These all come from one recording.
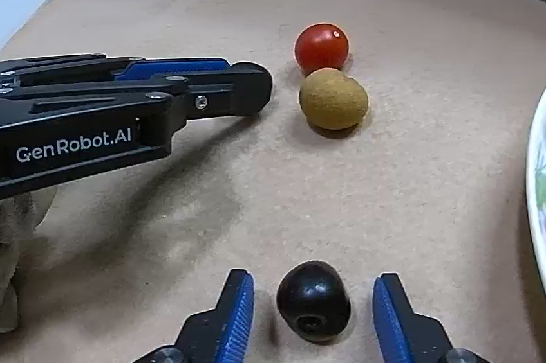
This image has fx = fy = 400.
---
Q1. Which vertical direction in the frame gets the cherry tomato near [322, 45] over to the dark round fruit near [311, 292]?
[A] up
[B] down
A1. B

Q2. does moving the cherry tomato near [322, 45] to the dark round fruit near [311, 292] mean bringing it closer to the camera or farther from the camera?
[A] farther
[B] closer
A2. B

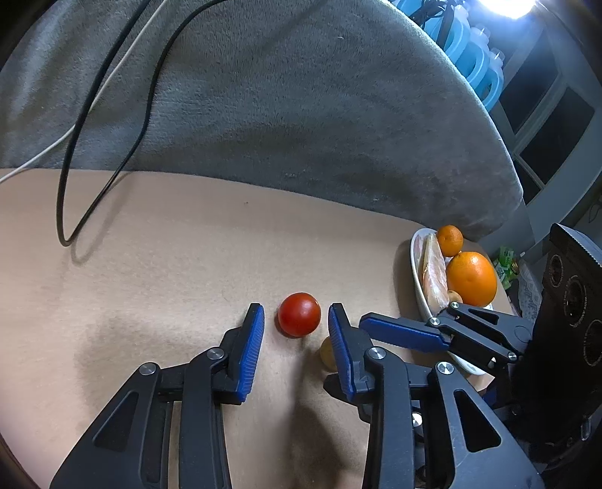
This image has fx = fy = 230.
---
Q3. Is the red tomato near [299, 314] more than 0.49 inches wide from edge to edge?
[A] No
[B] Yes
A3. B

